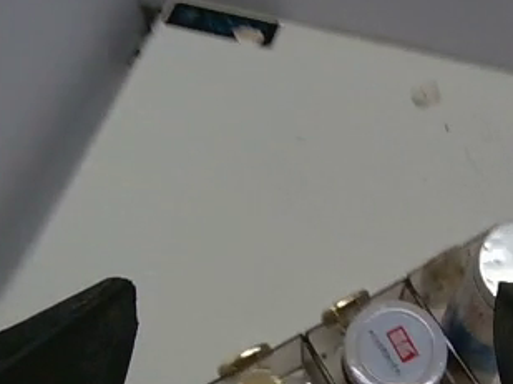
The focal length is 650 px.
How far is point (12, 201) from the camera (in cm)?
53.5
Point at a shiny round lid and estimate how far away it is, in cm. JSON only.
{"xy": [392, 341], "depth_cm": 38.5}
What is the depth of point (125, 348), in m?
0.14
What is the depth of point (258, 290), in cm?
50.4
